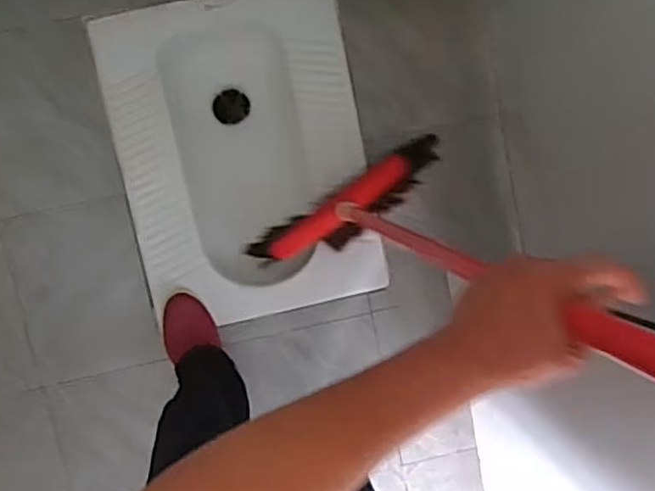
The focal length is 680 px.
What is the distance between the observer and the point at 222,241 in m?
1.265

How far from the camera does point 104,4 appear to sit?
1.238m

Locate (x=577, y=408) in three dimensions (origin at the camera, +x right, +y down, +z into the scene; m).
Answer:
(0.270, 0.177, 0.731)

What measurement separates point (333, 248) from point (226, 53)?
453 millimetres

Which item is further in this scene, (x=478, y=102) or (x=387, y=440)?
(x=478, y=102)

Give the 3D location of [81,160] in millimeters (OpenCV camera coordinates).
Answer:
(-463, -158, 1272)

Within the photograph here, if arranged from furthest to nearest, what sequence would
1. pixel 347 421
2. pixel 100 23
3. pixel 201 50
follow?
pixel 201 50 > pixel 100 23 > pixel 347 421

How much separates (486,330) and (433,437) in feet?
3.224

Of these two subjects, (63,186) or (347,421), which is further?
(63,186)

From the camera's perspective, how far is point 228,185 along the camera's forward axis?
1.442 m

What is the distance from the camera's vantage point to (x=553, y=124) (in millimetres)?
1185

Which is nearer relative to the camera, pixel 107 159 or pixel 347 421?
pixel 347 421

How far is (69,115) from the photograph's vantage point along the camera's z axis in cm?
125.3

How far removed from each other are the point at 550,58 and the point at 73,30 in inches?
32.25

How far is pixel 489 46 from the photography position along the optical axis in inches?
48.64

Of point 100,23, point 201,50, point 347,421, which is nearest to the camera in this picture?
point 347,421

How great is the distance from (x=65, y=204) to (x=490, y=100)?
0.807 metres

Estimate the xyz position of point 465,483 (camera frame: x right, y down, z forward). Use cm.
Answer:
(27.7, 48.1, 135.1)

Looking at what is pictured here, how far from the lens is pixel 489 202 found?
1346 millimetres

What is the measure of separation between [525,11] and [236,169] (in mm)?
639

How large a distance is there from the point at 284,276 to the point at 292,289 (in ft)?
0.092

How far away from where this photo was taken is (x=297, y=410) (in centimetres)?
38.4

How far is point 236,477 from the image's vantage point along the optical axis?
34.9cm
